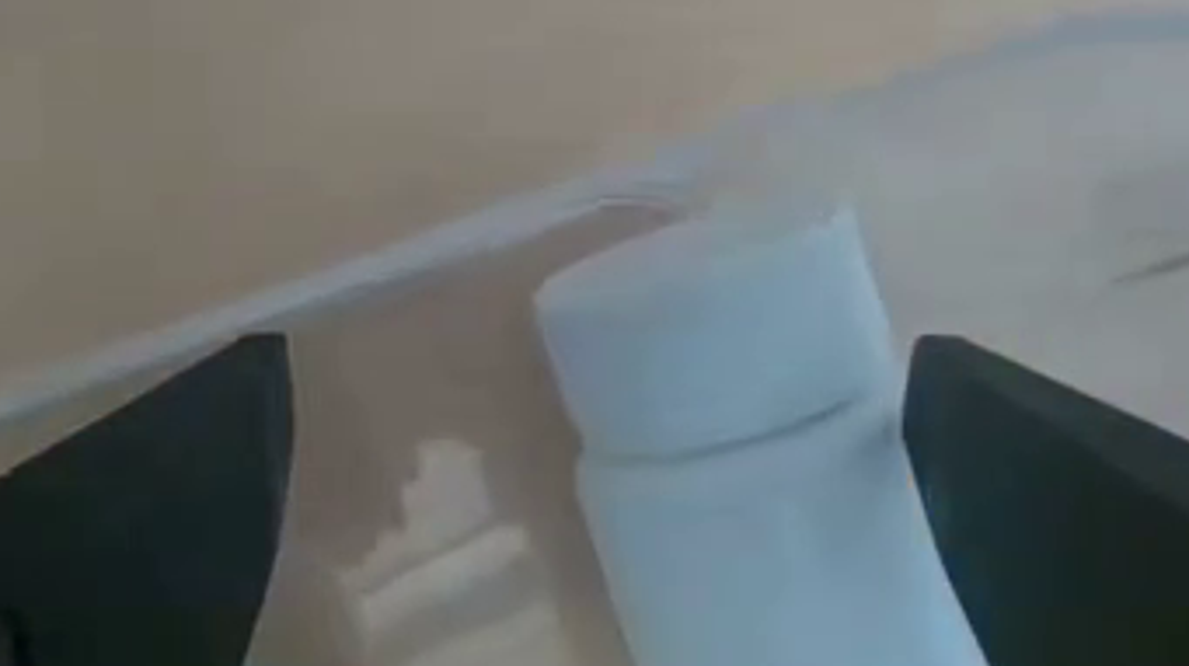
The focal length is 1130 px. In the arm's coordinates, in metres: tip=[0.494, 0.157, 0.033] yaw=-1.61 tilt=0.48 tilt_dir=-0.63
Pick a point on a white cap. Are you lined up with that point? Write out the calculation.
White cap: pixel (716, 329)
Going straight down, the gripper lands at: (478, 368)
Offset right in the image ≈ 0.015 m
Offset up in the image ≈ 0.008 m
Image right, in the arm's axes = (cos(yaw), sin(yaw)) = (cos(-1.61), sin(-1.61)) = (-0.039, -0.999)
Image up, in the arm's axes = (-sin(yaw), cos(yaw)) = (0.999, -0.039)
Move = offset right * image right + offset up * image up = 0.015 * (-0.039, -0.999) + 0.008 * (0.999, -0.039) = (0.007, -0.015) m
Goal = tip + move = (0.494, 0.157) + (0.007, -0.015) = (0.501, 0.142) m
Length of the move = sqrt(0.007^2 + (-0.015)^2) = 0.017 m
Lined up (within 0.02 m)? 0.017 < 0.02, so yes
